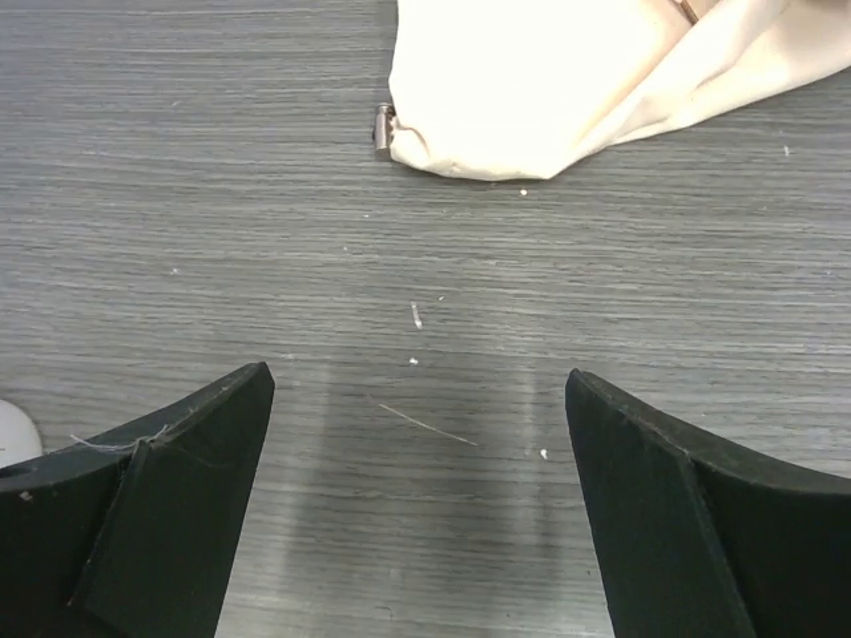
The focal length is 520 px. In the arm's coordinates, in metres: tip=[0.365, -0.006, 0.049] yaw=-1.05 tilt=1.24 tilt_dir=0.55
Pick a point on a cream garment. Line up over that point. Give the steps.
Cream garment: at (509, 89)
Spot straight below the gripper: (426, 405)
Offset right in the image ~ 0.033 m
Offset up in the image ~ 0.117 m
Image right, in the arm's axes = (cos(yaw), sin(yaw)) = (cos(-1.05), sin(-1.05)) = (0.498, -0.867)
Image up, in the arm's axes = (-sin(yaw), cos(yaw)) = (0.867, 0.498)
Move = offset right * image right + offset up * image up = 0.033 * (0.498, -0.867) + 0.117 * (0.867, 0.498) = (0.118, 0.030) m
Goal = tip + move = (0.365, -0.006) + (0.118, 0.030) = (0.483, 0.024) m
Distance to move = sqrt(0.118**2 + 0.030**2) = 0.122 m
Already lined up (within 0.02 m)? 0.122 >= 0.02, so no
